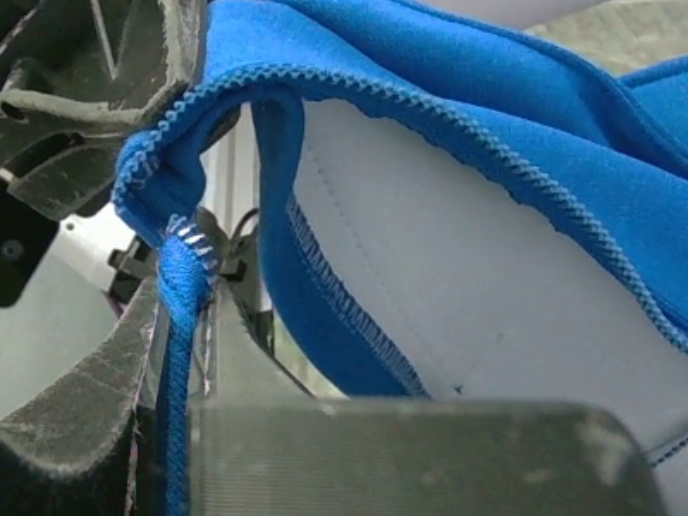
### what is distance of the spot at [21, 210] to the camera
Looking through the camera, the spot at [21, 210] is about 26.1 centimeters away.

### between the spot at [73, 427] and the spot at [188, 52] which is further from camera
Depth comparison of the spot at [73, 427] and the spot at [188, 52]: the farther is the spot at [188, 52].

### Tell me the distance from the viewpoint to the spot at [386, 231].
From where the picture was taken, the spot at [386, 231] is about 19.1 centimeters away.

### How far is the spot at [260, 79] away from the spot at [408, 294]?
The distance of the spot at [260, 79] from the spot at [408, 294] is about 8.4 centimeters.

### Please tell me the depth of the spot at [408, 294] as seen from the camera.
The picture puts the spot at [408, 294] at a depth of 20.3 centimeters.

